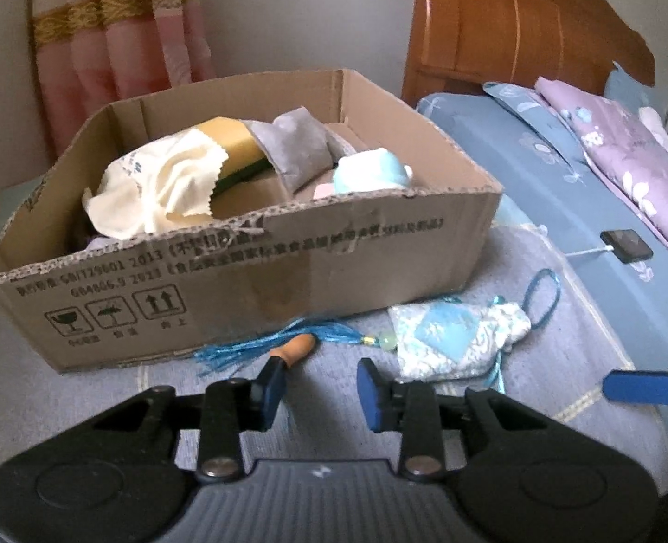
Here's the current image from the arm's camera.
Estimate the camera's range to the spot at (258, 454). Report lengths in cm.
13.4cm.
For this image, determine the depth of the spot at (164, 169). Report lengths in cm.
19.3cm.
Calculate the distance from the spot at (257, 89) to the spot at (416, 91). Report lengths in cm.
77.6cm.
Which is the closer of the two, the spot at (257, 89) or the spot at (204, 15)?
The spot at (257, 89).
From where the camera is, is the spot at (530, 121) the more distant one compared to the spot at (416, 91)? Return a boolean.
False
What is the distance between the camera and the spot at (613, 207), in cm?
55.9cm.
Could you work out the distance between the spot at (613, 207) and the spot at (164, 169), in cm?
80.9cm.
